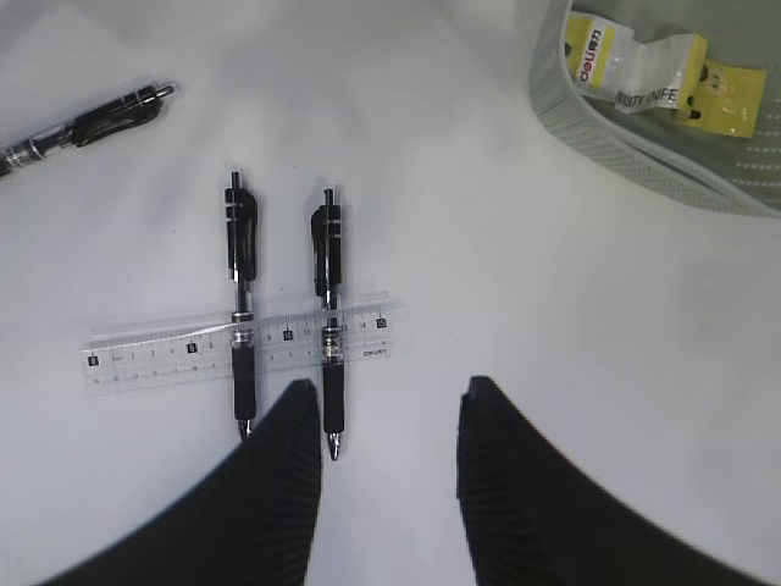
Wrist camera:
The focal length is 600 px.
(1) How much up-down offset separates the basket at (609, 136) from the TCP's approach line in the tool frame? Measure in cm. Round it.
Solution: Up by 2 cm
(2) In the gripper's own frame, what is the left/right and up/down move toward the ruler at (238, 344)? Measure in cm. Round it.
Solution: Left by 8 cm, down by 10 cm
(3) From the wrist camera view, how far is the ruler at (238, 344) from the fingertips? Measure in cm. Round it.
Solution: Around 21 cm
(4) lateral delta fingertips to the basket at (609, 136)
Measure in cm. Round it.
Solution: Right by 10 cm
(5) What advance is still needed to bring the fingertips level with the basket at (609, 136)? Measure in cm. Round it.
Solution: Around 15 cm
